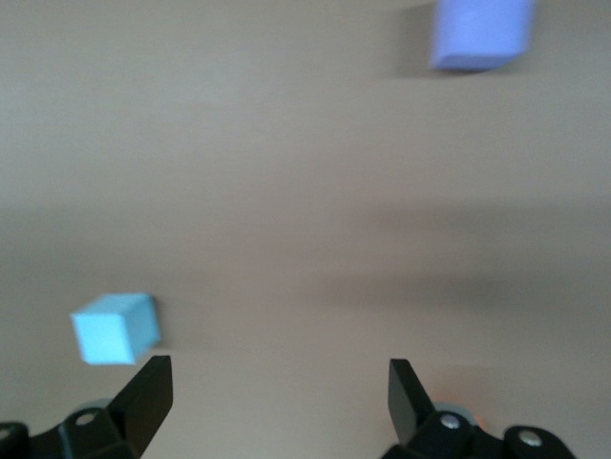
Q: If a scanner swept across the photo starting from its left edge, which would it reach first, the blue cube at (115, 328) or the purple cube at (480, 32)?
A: The blue cube.
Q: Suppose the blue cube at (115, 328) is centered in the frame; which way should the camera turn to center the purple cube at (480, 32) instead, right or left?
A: Right.
